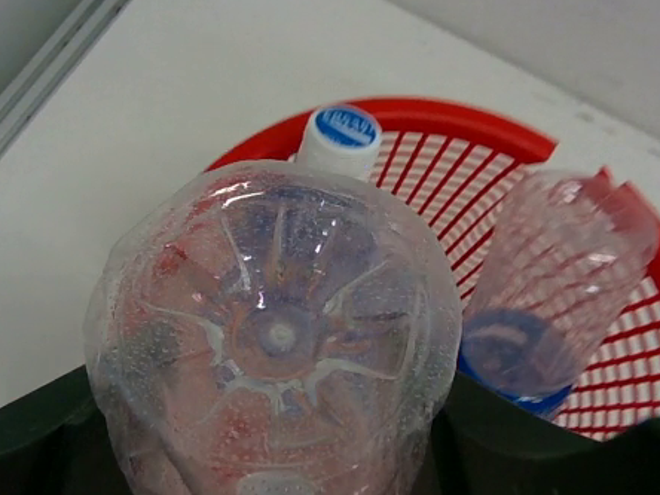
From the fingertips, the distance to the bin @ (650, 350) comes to 21 cm.
